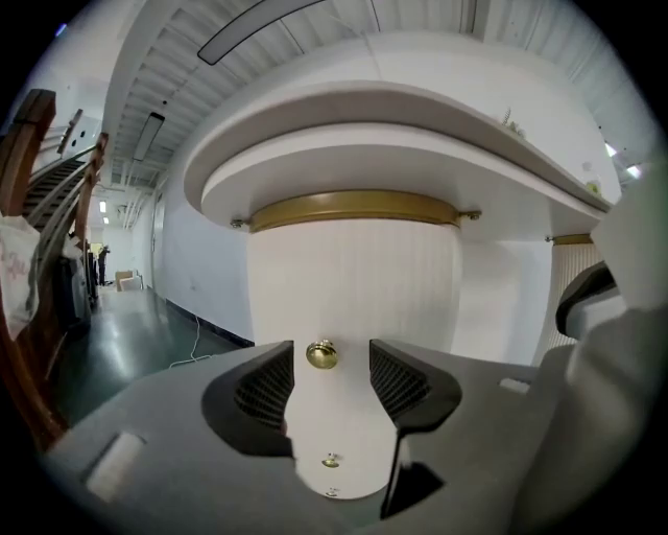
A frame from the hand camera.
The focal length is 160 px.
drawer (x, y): (355, 283)
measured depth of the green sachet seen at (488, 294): not in frame
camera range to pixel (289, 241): 0.132 m
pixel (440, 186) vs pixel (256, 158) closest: pixel (256, 158)
